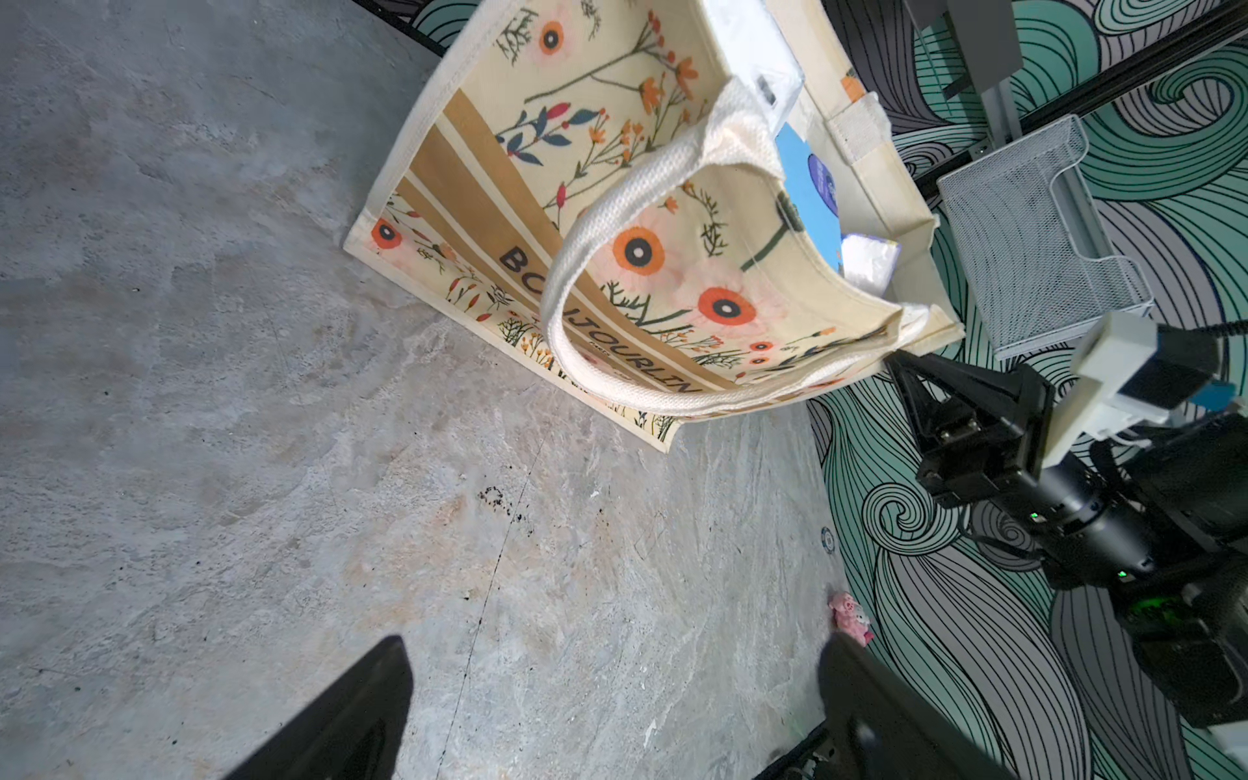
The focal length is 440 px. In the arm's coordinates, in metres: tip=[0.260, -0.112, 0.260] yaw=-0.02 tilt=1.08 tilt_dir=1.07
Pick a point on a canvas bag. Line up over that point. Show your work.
Canvas bag: at (582, 106)
Going straight down, the gripper lands at: (348, 623)
Error right in the image ≈ 0.002 m
Error up in the image ≈ 0.198 m
Image right, in the arm's axes = (cos(yaw), sin(yaw)) = (cos(-0.02), sin(-0.02)) = (1.000, -0.020)
Image up, in the arm's axes = (-sin(yaw), cos(yaw)) = (0.020, 1.000)
Move = error right * image right + error up * image up = 0.002 * (1.000, -0.020) + 0.198 * (0.020, 1.000) = (0.006, 0.198) m
Target = tip + move = (0.260, -0.112) + (0.006, 0.198) = (0.266, 0.086) m
Length of the move = sqrt(0.006^2 + 0.198^2) = 0.198 m
Lined up to begin with (within 0.02 m)? 0.198 >= 0.02, so no
